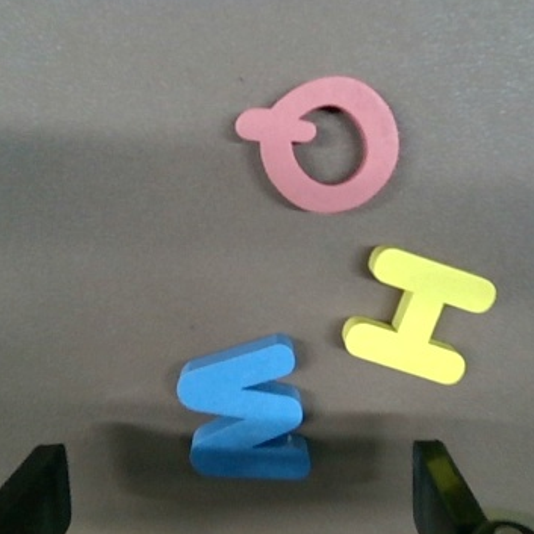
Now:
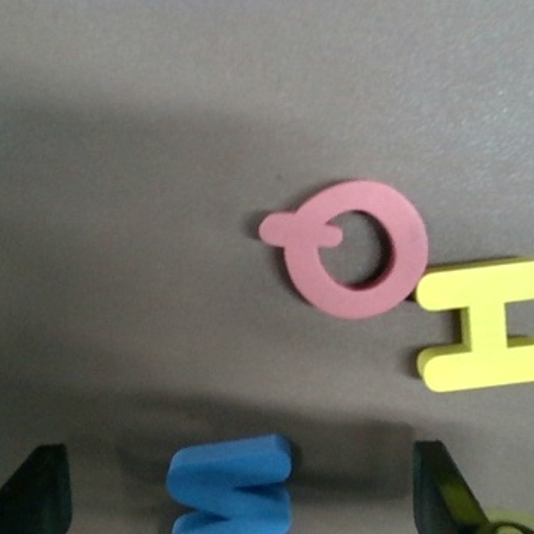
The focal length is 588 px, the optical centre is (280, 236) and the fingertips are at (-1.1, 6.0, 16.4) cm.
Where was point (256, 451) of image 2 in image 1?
[259, 350]
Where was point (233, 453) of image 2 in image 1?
[238, 355]
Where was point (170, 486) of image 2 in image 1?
[183, 399]
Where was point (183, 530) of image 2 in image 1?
[203, 436]
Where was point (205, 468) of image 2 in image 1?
[214, 374]
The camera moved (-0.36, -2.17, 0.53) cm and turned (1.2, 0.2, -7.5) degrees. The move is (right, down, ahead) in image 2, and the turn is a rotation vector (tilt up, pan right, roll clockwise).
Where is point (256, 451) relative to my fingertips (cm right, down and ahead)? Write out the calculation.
Same point in image 1: (259, 350)
Lens distortion: small
Without the rotation = (259, 350) rotated by (-1.2, -0.2, 7.5) degrees = (241, 359)
Shift in y = 359 − 451 = -92 px
Pixels from centre = 359 − 236 = 123 px
Depth = (focal length × move down − pixels from centre × move ahead) ÷ shift = (588 × (-2.17) − 123 × 0.53) ÷ (-92) = (-1275.96 − 65.19) ÷ (-92) = -1341.15 ÷ (-92) = 14.6 cm
Right of the camera = (x − centre x) × depth ÷ focal length = (256 − 280) × 14.6 ÷ 588 = -0.6 cm
Down from the camera = (y − centre y) × depth ÷ focal length = (451 − 236) × 14.6 ÷ 588 = 5.3 cm
From the fingertips = (right, down, depth) − fingertips = (-0.6, 5.3, 14.6) − (-1.1, 6.0, 16.4) = (0.5, -0.7, -1.8) cm
If I closed now, would that point be between the fingertips? yes
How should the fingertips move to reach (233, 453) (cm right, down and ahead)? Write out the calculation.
Same point in image 1: (238, 355)
Lens distortion: small
Without the rotation = (238, 355) rotated by (-1.2, -0.2, 7.5) degrees = (220, 361)
Shift in y = 361 − 453 = -92 px
Pixels from centre = 361 − 236 = 125 px
Depth = (focal length × move down − pixels from centre × move ahead) ÷ shift = (588 × (-2.17) − 125 × 0.53) ÷ (-92) = (-1275.96 − 66.25) ÷ (-92) = -1342.21 ÷ (-92) = 14.6 cm
Right of the camera = (x − centre x) × depth ÷ focal length = (233 − 280) × 14.6 ÷ 588 = -1.2 cm
Down from the camera = (y − centre y) × depth ÷ focal length = (453 − 236) × 14.6 ÷ 588 = 5.4 cm
From the fingertips = (right, down, depth) − fingertips = (-1.2, 5.4, 14.6) − (-1.1, 6.0, 16.4) = (-0.1, -0.6, -1.8) cm
If I closed now, would that point be between the fingertips? yes
